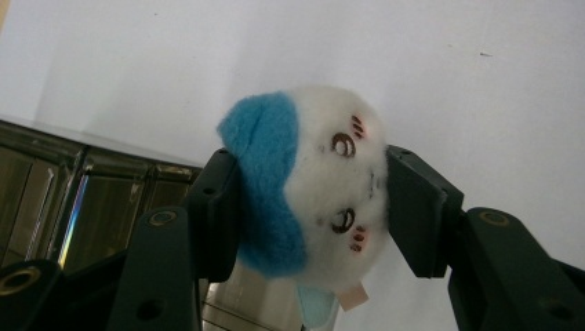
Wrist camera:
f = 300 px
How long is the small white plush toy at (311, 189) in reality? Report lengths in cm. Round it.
About 7 cm
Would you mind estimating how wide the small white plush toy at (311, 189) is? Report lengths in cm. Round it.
About 4 cm
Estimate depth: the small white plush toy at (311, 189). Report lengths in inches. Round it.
About 3 in
